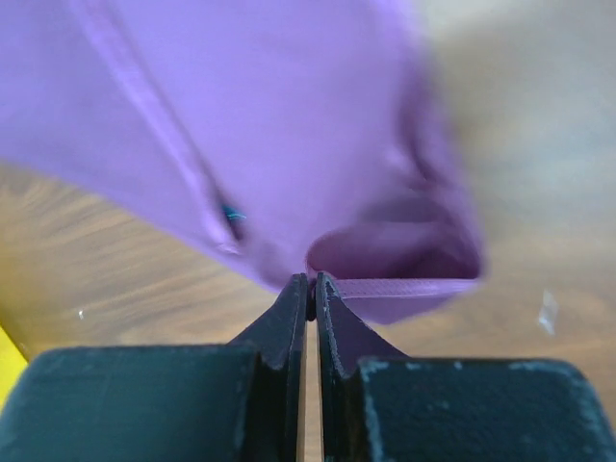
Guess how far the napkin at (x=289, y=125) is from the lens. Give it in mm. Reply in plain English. In camera coordinates, the napkin at (x=289, y=125) has a depth of 225 millimetres.
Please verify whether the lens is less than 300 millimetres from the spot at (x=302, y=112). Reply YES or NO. YES
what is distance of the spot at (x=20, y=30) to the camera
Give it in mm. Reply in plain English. Measured from the camera, the spot at (x=20, y=30) is 256 millimetres away.
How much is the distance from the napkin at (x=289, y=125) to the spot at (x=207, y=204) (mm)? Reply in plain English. The real-world distance between the napkin at (x=289, y=125) and the spot at (x=207, y=204) is approximately 88 millimetres.
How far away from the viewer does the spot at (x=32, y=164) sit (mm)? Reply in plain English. The depth of the spot at (x=32, y=164) is 313 millimetres.
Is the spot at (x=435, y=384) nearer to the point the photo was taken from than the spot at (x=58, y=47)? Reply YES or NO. YES
